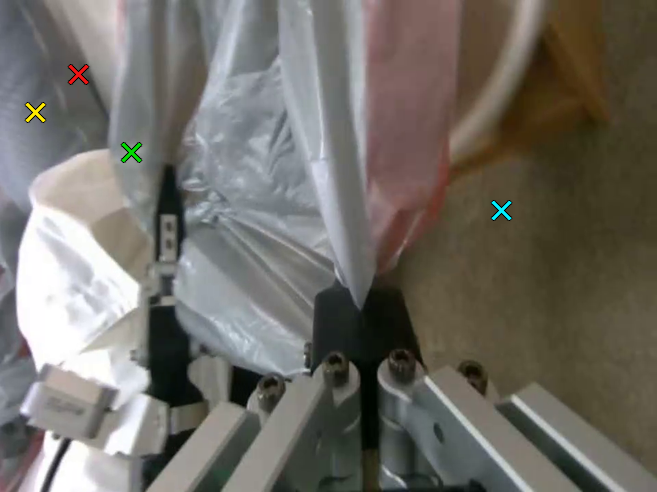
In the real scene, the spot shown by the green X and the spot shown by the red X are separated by 53.3 centimeters, point to point.
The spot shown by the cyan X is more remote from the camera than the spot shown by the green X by 37.4 centimeters.
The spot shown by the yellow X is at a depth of 53.7 centimeters.
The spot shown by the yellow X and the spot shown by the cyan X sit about 79.4 centimeters from each other.
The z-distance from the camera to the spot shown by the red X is 59.6 centimeters.
